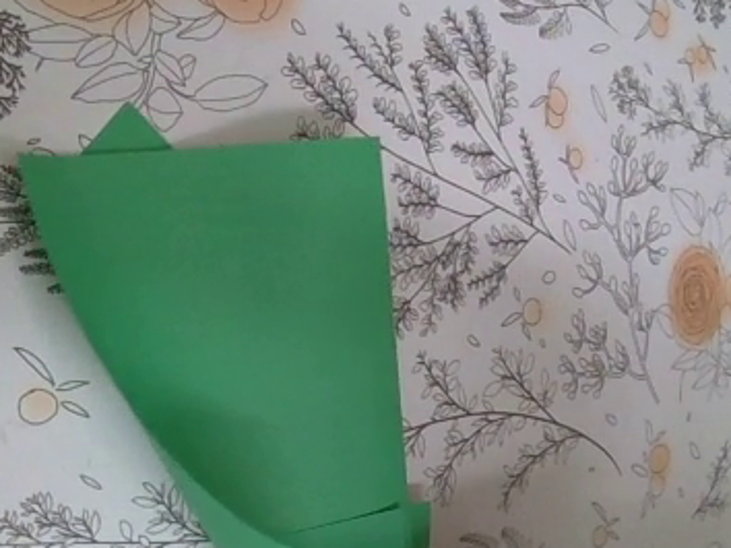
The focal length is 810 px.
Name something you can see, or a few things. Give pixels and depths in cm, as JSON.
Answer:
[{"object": "green paper", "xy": [234, 315], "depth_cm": 18.9}]

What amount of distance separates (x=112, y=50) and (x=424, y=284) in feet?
0.357

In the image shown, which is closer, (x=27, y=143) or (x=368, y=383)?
(x=27, y=143)

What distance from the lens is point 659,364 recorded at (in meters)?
0.313

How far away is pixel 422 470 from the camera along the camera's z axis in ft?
0.780

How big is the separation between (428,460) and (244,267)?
88mm

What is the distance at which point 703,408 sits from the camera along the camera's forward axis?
333 mm

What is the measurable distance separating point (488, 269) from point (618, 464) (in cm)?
9.8

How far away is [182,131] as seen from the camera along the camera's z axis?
189mm

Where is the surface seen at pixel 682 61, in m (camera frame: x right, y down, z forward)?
(0.119, -0.080, 0.320)

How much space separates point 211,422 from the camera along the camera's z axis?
18.6cm

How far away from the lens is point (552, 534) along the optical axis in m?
0.275

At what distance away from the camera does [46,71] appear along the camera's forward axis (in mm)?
169

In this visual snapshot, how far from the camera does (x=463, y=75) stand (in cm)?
24.7

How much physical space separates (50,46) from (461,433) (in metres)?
0.158

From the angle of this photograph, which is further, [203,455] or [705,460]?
[705,460]

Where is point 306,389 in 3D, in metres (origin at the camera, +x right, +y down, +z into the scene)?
(-0.015, 0.029, 0.201)

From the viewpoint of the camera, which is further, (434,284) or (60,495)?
(434,284)
